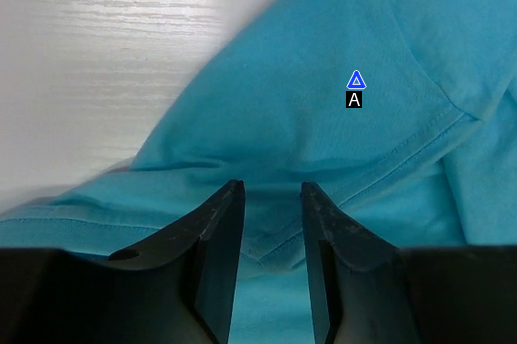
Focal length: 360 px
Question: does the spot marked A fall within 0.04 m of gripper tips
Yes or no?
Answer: No

